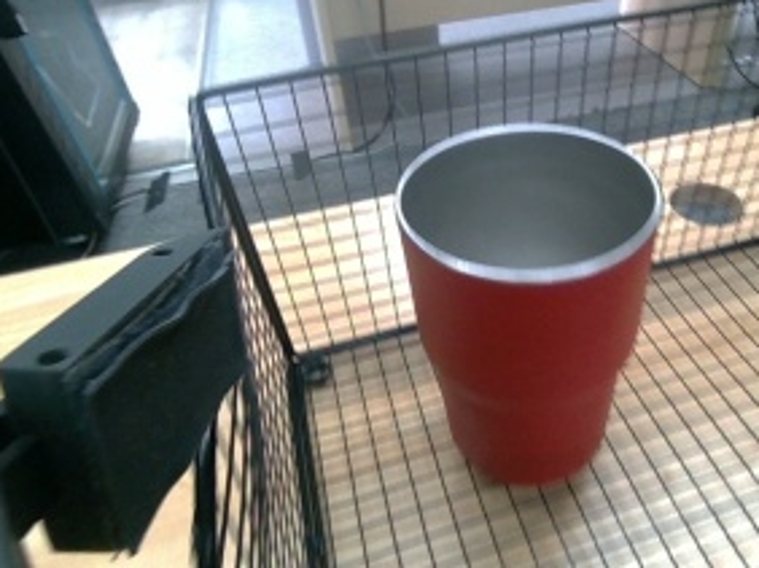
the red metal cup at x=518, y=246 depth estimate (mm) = 249
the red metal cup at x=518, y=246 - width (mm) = 71
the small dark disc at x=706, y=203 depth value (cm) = 41
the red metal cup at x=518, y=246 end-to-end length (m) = 0.15
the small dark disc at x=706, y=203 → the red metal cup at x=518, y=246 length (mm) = 220
